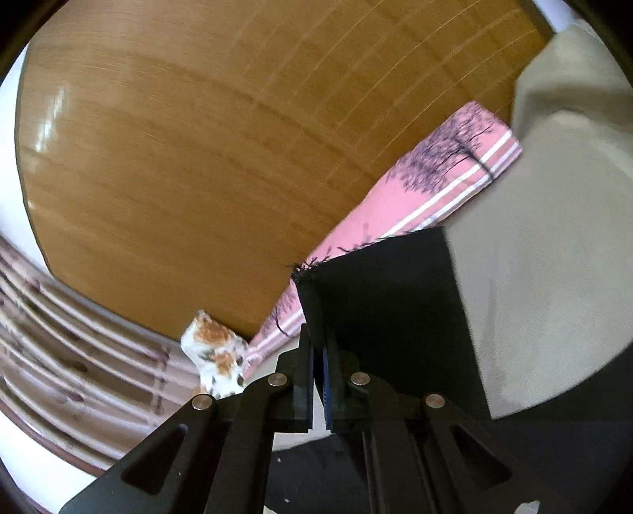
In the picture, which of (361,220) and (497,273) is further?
(361,220)

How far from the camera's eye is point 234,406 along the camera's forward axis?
0.07 m

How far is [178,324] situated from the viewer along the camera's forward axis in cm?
102.2

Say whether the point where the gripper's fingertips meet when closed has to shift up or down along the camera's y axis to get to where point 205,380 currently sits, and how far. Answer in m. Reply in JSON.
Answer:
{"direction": "down", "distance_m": 0.527}

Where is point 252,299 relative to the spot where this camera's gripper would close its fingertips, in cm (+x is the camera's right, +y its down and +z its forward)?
(-23.2, 7.5, 73.7)

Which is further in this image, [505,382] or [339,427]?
[505,382]

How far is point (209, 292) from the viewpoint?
83.6 cm

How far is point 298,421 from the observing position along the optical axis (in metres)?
0.06

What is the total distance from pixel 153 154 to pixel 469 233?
0.68m

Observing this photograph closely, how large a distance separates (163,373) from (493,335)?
1427mm

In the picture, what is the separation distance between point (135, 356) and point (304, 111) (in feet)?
4.42

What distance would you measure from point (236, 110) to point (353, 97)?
0.763 feet

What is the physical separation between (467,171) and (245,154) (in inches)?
17.20

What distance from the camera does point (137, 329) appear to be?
103.9 cm

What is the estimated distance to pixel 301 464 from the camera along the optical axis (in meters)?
0.39

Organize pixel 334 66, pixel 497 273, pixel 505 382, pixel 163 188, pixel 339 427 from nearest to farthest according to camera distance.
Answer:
pixel 339 427 → pixel 505 382 → pixel 497 273 → pixel 334 66 → pixel 163 188

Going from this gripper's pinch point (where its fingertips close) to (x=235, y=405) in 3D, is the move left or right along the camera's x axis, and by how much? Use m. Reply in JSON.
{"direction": "left", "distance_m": 0.027}

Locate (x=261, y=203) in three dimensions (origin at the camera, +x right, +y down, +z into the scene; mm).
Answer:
(-133, -161, 573)

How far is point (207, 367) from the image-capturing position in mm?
1062

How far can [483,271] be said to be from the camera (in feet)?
0.94

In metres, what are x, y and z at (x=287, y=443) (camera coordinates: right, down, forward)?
(-0.067, 0.412, 0.470)

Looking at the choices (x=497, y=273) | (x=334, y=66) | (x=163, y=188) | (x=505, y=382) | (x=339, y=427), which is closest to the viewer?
(x=339, y=427)

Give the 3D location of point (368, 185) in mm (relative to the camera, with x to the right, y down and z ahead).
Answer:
(122, -193, 529)

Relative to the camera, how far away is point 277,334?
2.132 ft

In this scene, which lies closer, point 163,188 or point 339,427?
point 339,427

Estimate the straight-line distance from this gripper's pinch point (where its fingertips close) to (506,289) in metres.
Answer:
0.27

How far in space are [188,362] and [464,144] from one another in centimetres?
149.5
